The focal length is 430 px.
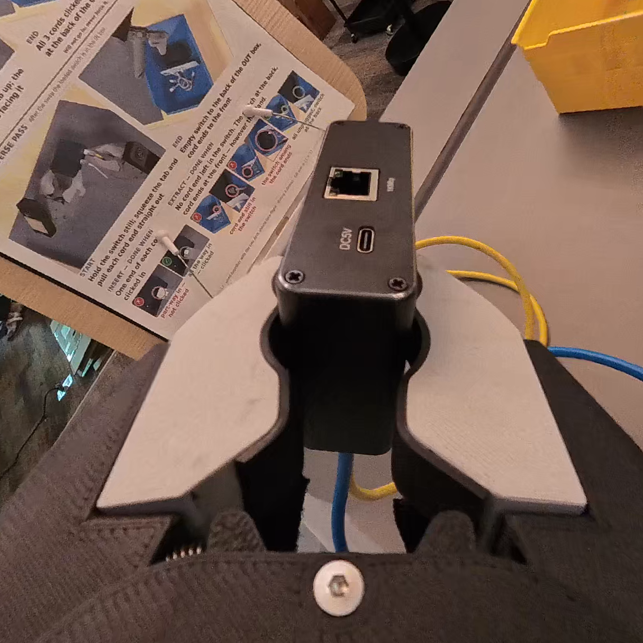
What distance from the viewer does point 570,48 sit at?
0.331 meters

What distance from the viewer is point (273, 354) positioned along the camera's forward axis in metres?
0.099

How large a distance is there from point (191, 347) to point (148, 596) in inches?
1.95

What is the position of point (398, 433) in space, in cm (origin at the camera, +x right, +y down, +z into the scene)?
(1.4, 1.9, 7.4)

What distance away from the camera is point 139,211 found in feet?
1.203

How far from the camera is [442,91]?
559 mm

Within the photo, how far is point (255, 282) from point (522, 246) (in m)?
0.344

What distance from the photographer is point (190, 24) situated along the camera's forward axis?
1.166 feet

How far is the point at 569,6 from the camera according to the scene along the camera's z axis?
0.387 metres

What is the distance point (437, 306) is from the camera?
0.102 metres

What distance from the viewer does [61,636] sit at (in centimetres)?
5.1

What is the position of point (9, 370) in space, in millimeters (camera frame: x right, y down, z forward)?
(-2809, 422, 4163)

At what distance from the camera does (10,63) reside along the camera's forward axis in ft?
1.065

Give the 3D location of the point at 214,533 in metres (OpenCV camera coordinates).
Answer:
(-0.014, 0.029, 0.062)
